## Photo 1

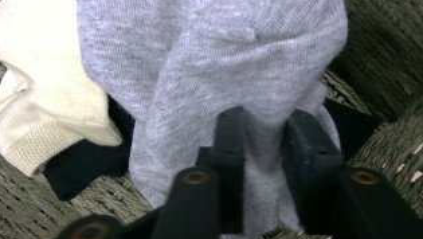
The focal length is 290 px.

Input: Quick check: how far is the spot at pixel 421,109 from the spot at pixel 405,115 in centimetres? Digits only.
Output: 1.1
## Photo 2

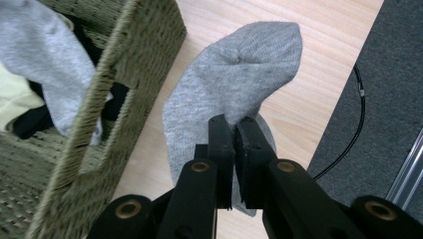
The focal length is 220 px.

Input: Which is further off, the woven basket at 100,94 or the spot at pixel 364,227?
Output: woven basket at 100,94
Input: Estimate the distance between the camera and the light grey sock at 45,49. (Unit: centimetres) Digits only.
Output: 21.0
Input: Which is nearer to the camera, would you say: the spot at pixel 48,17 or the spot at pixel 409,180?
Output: spot at pixel 48,17
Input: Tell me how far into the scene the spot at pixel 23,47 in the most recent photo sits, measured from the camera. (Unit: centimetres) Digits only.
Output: 19.8
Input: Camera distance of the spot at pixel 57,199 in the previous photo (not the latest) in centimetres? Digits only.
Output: 19.2
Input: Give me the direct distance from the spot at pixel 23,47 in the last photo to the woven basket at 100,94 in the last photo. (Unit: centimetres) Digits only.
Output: 12.1
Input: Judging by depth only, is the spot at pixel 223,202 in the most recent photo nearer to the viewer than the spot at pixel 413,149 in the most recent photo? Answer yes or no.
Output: Yes
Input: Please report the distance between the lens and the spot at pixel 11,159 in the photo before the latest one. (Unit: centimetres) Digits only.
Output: 15.5
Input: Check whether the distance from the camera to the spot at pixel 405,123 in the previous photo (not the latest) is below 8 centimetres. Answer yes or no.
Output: No
